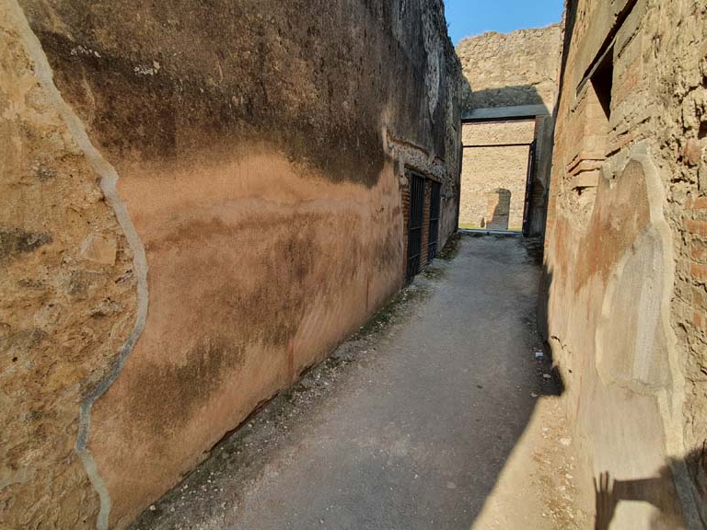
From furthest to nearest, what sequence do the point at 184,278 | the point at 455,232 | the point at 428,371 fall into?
1. the point at 455,232
2. the point at 428,371
3. the point at 184,278

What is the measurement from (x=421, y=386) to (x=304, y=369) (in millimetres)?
1128

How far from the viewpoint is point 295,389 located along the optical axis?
3.11m

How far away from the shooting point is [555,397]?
297cm

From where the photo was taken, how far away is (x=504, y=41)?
1052cm

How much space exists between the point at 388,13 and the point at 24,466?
543 centimetres

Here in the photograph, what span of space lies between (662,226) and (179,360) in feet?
8.11

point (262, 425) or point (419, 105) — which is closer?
point (262, 425)

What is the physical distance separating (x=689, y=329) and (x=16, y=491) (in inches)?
105

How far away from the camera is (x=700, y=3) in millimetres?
1279

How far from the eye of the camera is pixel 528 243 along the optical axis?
917 centimetres

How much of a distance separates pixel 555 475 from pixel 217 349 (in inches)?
92.2

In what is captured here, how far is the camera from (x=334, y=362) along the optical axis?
3.65 metres

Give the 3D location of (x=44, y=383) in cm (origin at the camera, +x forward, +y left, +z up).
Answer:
(147, 127, -49)

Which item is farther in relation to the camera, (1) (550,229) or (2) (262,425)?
(1) (550,229)

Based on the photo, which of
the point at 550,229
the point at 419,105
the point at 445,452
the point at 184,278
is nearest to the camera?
the point at 184,278

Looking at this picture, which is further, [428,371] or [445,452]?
[428,371]

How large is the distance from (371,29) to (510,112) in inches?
315

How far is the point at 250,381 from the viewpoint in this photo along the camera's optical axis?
262 cm

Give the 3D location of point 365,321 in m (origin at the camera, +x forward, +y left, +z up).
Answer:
(4.65, -0.17, -0.77)

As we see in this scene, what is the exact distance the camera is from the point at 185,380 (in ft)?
6.78

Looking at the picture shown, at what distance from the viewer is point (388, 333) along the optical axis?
4462mm

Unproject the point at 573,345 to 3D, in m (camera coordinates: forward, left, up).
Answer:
(2.63, -1.74, -0.63)
